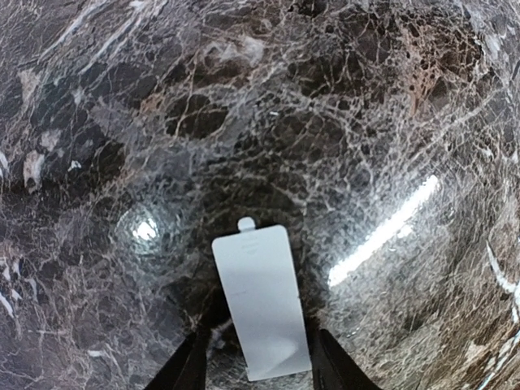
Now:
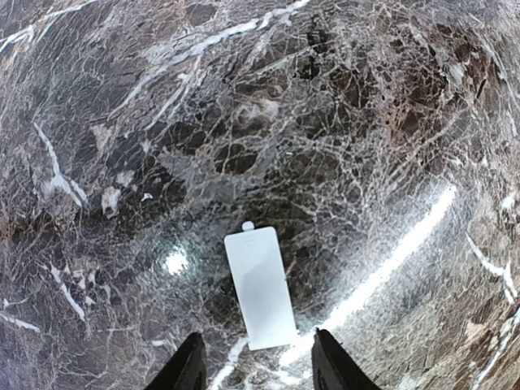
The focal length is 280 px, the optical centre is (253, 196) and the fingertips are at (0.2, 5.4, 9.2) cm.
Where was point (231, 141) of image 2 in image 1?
[192, 91]
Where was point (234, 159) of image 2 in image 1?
[193, 117]
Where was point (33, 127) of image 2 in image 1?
out of view
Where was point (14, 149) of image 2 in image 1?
out of view
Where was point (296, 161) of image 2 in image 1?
[284, 125]
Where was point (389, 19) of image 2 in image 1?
out of view
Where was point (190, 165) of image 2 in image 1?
[132, 123]
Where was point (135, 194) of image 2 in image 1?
[60, 162]
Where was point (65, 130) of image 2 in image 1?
out of view
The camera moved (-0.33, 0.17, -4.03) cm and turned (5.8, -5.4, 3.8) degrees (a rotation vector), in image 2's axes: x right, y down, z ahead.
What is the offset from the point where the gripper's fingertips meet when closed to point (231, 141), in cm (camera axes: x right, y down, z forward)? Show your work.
In image 1: (192, 91)
Lens distortion: too large to triangulate
Depth by eye ≈ 12.8 cm
Right of the camera = (x - centre x) × depth / focal length = (231 - 253) × 12.8 / 280 = -1.0 cm
Down from the camera = (y - centre y) × depth / focal length = (141 - 196) × 12.8 / 280 = -2.5 cm
Offset = (right, down, depth) - fingertips = (-1.0, -2.5, 12.8) - (0.2, 5.4, 9.2) = (-1.2, -7.9, 3.6) cm
Would the fingertips close on that exact spot? no
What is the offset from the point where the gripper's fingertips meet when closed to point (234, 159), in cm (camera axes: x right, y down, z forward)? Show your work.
In image 1: (193, 117)
Lens distortion: too large to triangulate
Depth by eye ≈ 12.8 cm
Right of the camera = (x - centre x) × depth / focal length = (234 - 253) × 12.8 / 280 = -0.9 cm
Down from the camera = (y - centre y) × depth / focal length = (159 - 196) × 12.8 / 280 = -1.7 cm
Offset = (right, down, depth) - fingertips = (-0.9, -1.7, 12.8) - (0.2, 5.4, 9.2) = (-1.1, -7.1, 3.6) cm
Would the fingertips close on that exact spot? no
